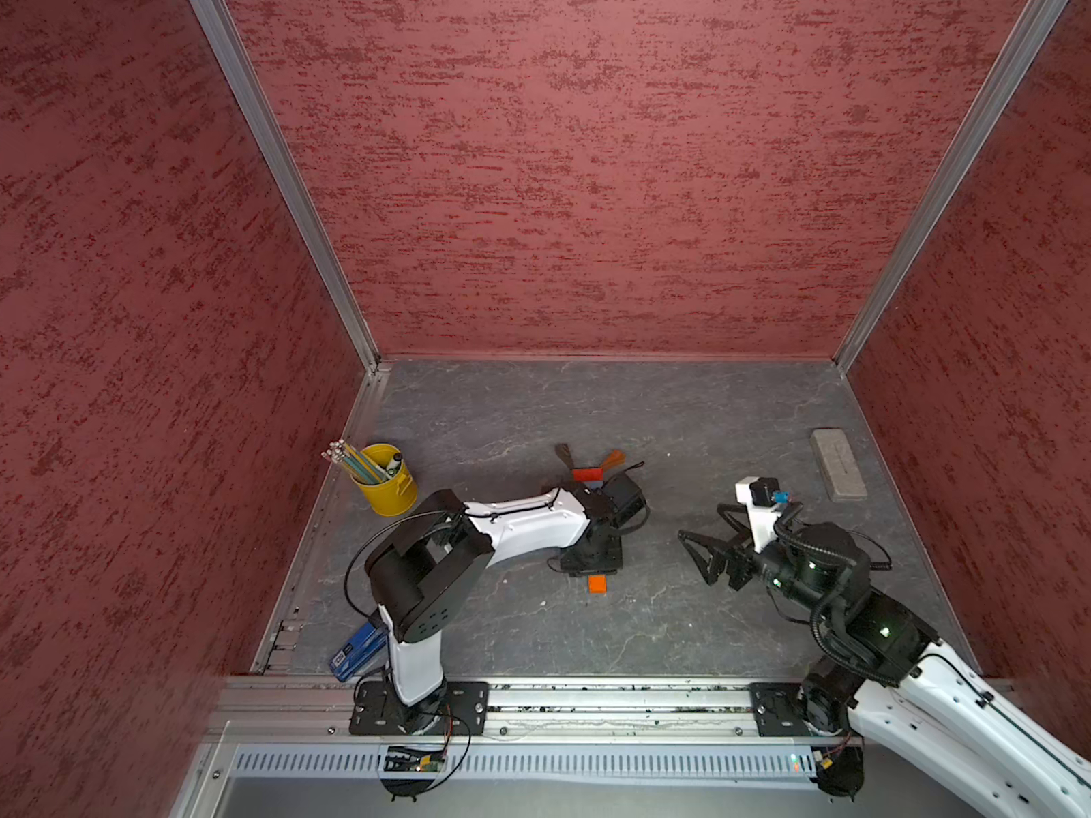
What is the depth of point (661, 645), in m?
0.82
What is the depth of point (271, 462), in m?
0.88
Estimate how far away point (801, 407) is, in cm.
114.2
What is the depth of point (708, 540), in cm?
65.8
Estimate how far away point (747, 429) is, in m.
1.11
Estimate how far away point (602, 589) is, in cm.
86.4
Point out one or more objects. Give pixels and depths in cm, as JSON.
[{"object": "grey rectangular eraser block", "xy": [831, 445], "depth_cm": 103.7}, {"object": "bundle of pencils", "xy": [360, 464], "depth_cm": 87.8}]
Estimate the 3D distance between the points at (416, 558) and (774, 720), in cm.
60.7
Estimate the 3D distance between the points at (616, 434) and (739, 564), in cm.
49.8
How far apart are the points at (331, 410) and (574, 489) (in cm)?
70.0
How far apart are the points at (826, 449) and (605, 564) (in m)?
0.55
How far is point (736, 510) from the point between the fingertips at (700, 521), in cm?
5.6
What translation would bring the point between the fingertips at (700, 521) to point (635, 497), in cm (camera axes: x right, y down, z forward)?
-9.6, -3.3, 1.4
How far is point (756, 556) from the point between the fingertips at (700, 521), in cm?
10.9
